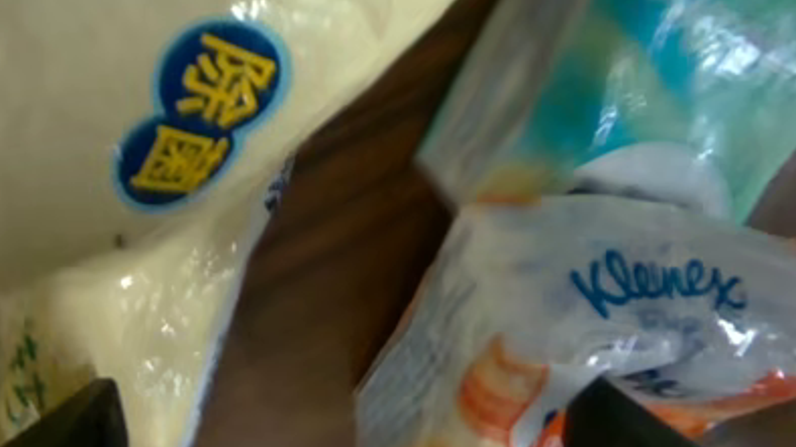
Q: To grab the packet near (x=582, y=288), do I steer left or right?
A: Right
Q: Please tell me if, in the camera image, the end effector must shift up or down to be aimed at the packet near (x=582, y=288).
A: Up
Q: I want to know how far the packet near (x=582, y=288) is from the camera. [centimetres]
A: Approx. 9.0 centimeters
